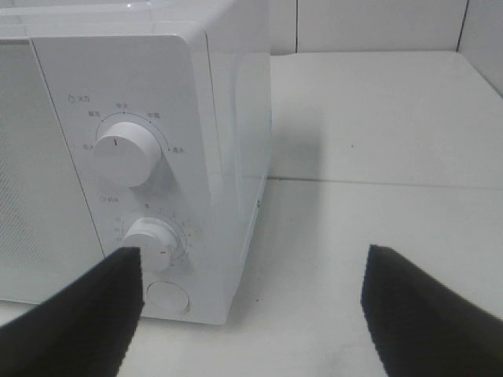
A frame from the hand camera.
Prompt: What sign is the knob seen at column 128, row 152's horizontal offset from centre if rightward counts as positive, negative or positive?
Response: negative

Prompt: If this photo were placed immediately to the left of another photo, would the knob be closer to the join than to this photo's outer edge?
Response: no

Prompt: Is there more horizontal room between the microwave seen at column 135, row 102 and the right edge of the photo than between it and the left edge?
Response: yes

